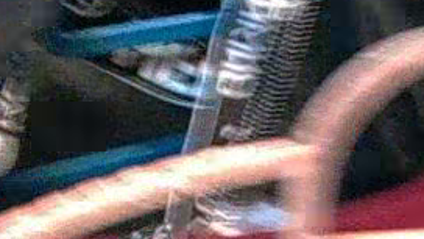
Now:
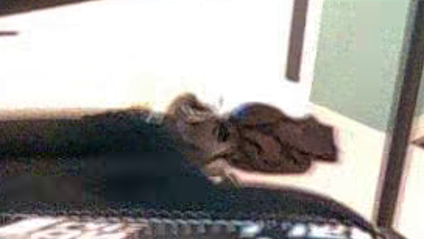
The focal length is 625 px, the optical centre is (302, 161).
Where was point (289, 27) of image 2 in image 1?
hidden
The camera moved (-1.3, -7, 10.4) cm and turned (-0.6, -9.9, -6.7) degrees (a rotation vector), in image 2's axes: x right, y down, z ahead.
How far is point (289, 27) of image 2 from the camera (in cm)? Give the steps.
In image 1: hidden, so can't triangulate
Depth ≈ 118.7 cm
